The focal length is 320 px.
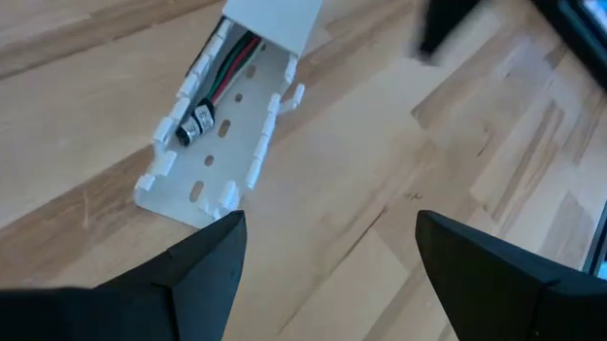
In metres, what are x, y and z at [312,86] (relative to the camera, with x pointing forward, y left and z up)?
(0.247, -0.007, 0.065)

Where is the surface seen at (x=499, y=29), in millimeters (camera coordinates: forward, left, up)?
(378, -240, 172)

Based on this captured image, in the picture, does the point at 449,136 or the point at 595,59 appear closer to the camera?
the point at 449,136

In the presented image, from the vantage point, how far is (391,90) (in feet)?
0.91

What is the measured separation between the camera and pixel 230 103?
217 mm

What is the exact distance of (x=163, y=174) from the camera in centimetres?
18.4

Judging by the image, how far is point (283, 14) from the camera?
183mm

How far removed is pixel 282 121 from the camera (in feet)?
0.74

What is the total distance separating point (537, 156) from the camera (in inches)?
12.92

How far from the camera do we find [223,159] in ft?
0.66

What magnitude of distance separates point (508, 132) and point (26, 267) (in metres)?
0.40

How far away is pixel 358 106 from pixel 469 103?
0.13 m

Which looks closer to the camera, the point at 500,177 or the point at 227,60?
the point at 227,60

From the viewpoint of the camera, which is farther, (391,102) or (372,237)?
(391,102)

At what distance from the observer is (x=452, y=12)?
0.14 metres

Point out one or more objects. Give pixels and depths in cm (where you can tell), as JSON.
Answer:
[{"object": "cables", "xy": [226, 74]}, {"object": "white slotted cable duct", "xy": [220, 141]}, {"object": "white cover", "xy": [275, 17], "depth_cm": 18.2}]

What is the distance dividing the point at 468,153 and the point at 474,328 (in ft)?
0.81

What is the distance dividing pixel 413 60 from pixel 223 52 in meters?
0.18
